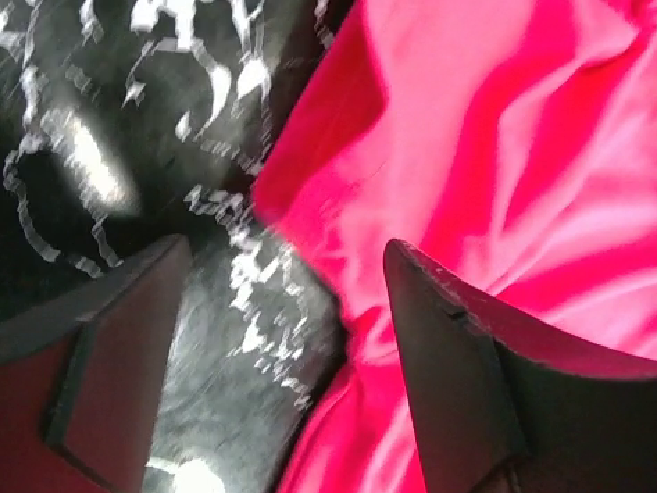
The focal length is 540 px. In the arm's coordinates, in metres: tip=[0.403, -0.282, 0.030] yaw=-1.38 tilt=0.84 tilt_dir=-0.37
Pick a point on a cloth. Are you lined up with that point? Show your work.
Cloth: pixel (513, 111)
Where the gripper would land, going straight down: (251, 236)
Error right in the picture ~ 0.094 m
Error up in the picture ~ 0.038 m
Picture right, in the arm's axes = (cos(yaw), sin(yaw)) = (cos(-1.38), sin(-1.38)) = (0.190, -0.982)
Picture up, in the arm's axes = (-sin(yaw), cos(yaw)) = (0.982, 0.190)
Move = error right * picture right + error up * picture up = 0.094 * (0.190, -0.982) + 0.038 * (0.982, 0.190) = (0.055, -0.085) m
Target = tip + move = (0.403, -0.282) + (0.055, -0.085) = (0.458, -0.367) m
Distance to move = sqrt(0.055**2 + (-0.085)**2) = 0.101 m
Lined up (within 0.02 m)? 0.101 >= 0.02, so no
